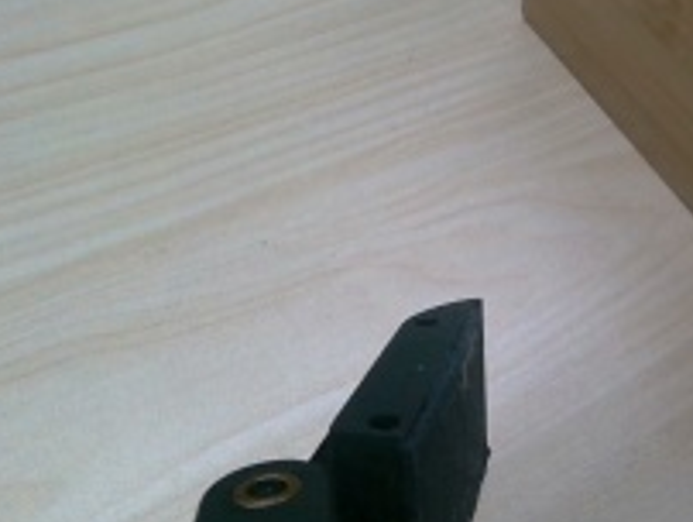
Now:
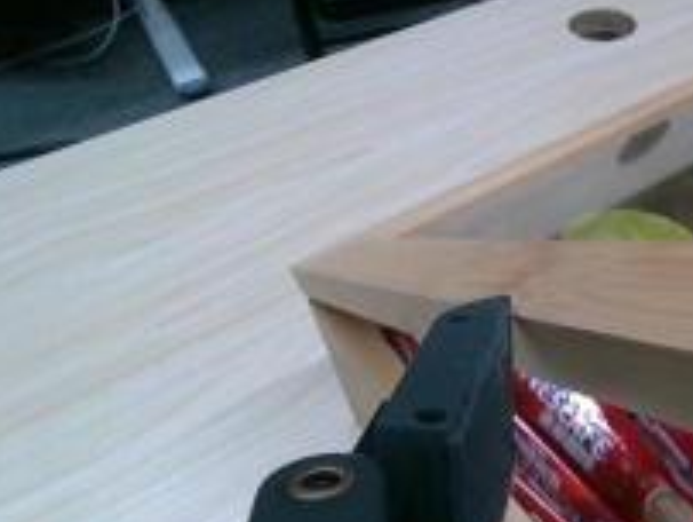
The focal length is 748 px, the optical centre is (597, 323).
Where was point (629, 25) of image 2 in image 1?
out of view
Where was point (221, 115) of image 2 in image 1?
out of view
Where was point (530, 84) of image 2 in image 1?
out of view
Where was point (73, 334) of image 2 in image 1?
out of view
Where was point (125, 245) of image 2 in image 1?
out of view
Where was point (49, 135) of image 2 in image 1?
out of view
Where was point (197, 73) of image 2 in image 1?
out of view
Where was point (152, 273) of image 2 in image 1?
out of view
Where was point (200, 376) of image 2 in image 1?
out of view
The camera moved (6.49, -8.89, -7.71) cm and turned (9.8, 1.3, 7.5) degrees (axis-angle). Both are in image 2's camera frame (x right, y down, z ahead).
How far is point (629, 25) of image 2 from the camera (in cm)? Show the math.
Match in image 1: out of view, so can't triangulate
Estimated depth ≈ 54.5 cm
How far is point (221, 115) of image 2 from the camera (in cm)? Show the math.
Match in image 1: out of view, so can't triangulate
Estimated depth ≈ 46.2 cm
